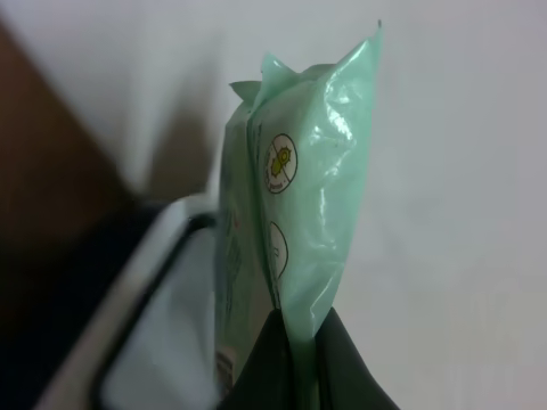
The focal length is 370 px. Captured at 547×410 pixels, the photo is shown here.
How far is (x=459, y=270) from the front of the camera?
0.22 metres

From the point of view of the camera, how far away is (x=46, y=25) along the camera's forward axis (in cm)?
19.3

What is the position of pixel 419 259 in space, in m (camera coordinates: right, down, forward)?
(0.089, 0.033, 0.219)

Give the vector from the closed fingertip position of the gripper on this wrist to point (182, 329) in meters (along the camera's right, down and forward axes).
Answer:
(-0.041, 0.015, 0.055)

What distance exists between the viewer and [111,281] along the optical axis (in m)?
0.14

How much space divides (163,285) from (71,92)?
0.13m

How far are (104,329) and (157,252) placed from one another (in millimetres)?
31

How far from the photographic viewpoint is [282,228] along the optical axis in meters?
0.08

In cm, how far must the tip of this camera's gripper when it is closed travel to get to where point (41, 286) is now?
14.6

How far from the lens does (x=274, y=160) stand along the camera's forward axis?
0.09 meters

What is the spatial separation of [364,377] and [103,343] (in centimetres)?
9.8

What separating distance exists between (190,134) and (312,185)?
139 millimetres

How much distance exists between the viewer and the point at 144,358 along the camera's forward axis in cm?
13.7

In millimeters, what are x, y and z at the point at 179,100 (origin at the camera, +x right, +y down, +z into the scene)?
(-50, -56, 201)

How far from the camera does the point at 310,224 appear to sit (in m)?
0.08

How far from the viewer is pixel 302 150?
8.0 centimetres

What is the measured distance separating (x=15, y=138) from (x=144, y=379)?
136 mm

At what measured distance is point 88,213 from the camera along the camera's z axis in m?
0.21

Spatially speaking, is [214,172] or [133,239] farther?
[214,172]

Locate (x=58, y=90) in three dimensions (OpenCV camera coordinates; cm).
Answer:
(-11.7, -6.3, 20.8)

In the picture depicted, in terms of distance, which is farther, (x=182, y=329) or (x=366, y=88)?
(x=182, y=329)

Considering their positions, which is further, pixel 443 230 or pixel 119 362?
pixel 443 230

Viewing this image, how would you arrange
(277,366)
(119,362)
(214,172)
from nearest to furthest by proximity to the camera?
1. (277,366)
2. (119,362)
3. (214,172)

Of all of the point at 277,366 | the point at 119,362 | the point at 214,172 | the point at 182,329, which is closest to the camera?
the point at 277,366

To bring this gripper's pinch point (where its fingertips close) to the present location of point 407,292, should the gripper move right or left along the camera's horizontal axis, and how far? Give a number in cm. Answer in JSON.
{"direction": "right", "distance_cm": 7.9}

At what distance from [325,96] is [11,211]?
0.17 m

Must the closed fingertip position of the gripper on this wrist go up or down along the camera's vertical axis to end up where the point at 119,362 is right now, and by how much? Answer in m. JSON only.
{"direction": "down", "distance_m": 0.019}
